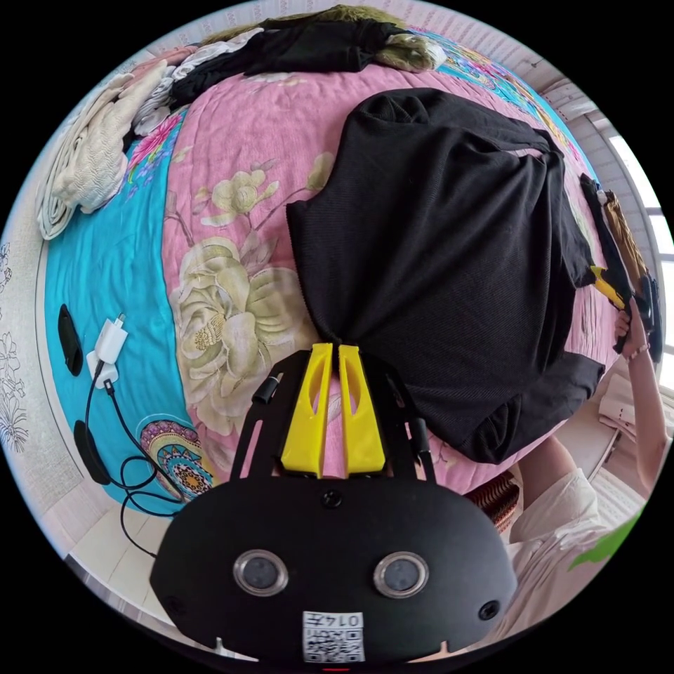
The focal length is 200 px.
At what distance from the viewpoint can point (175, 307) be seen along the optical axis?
0.526ft

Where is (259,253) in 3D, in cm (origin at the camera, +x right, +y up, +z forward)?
(-7.1, 8.1, 15.9)

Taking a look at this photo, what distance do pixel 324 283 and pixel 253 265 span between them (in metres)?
0.068

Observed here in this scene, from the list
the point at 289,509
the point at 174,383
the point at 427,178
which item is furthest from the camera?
the point at 174,383

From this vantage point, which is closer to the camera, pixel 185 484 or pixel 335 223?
pixel 335 223

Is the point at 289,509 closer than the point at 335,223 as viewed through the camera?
Yes

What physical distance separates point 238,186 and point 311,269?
4.79 inches

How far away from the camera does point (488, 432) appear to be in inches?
6.85

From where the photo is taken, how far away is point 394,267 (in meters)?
0.158

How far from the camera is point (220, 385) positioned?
0.529ft

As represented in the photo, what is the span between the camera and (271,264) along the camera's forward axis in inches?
6.34

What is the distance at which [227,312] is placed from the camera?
6.42 inches

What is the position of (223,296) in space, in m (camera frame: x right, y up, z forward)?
(-0.106, 0.043, 0.161)

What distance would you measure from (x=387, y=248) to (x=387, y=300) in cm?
4.7

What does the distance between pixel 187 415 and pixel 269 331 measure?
0.444ft

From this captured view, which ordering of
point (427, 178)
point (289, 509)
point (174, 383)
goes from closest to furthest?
point (289, 509) < point (427, 178) < point (174, 383)

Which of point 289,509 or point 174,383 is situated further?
point 174,383

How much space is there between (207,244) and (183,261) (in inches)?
1.24

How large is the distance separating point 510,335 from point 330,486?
236 millimetres

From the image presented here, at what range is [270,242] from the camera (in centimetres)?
15.8

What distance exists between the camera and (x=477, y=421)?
17.3 cm

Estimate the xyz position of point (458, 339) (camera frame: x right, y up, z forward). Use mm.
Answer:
(114, 3, 168)

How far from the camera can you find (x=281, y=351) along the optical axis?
0.539 ft
